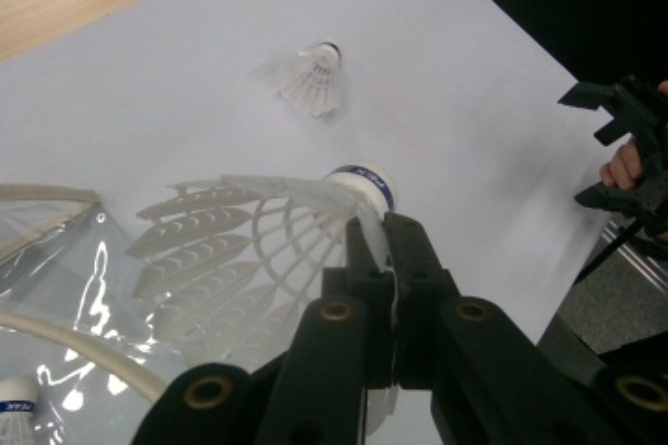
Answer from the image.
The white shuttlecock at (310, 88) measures 5.9 centimetres across.
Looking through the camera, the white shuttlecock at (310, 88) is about 40.2 centimetres away.
